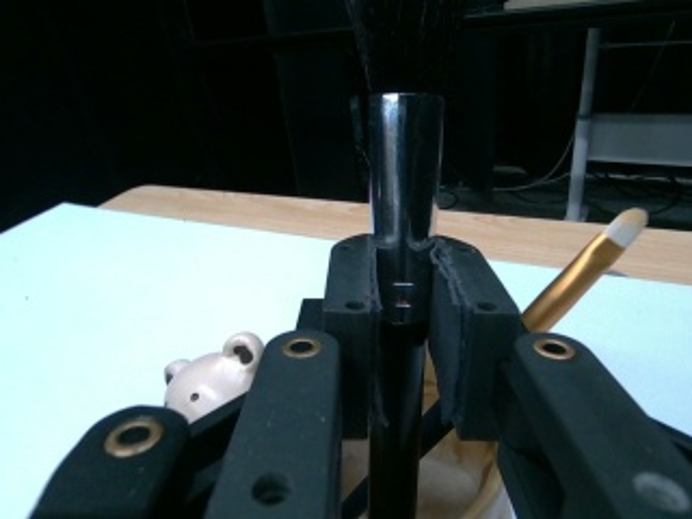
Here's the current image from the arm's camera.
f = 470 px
what depth is the gold-handled brush at (582, 269) at
In cm, please. Answer: 11
Tell me the distance from the viewpoint to the point at (344, 316). In cm, please. Answer: 8
Which is at less depth: the point at (502, 68) or the point at (355, 407)? Answer: point at (355, 407)
Work out how far the point at (509, 236) is from the camera's viewpoint. In cm, please. Answer: 36
For this image, determine the depth of the point at (600, 189). In cm, please. Answer: 176
What's the depth of the point at (277, 89) in this frame (cm)? Answer: 136
The point at (169, 290) is less than 80 centimeters from camera, true? Answer: yep
